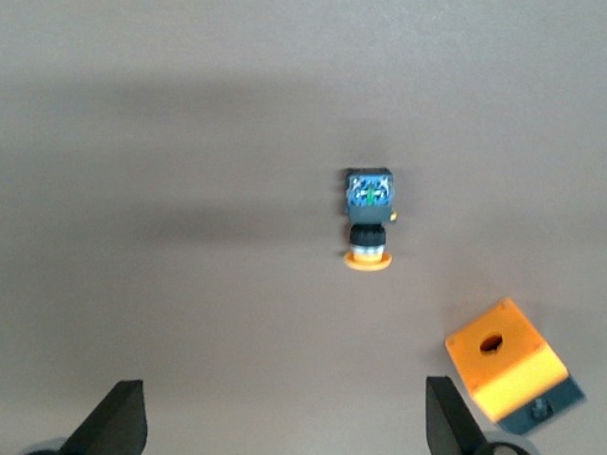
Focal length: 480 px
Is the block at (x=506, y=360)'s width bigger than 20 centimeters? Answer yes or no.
no
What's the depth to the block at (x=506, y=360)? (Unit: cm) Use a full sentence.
From where the picture was taken, the block at (x=506, y=360) is about 37.3 centimeters away.
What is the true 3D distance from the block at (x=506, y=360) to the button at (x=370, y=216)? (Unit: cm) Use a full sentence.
Taking depth into account, the block at (x=506, y=360) and the button at (x=370, y=216) are 15.5 centimeters apart.
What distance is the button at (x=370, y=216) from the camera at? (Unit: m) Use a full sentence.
The depth of the button at (x=370, y=216) is 0.372 meters.
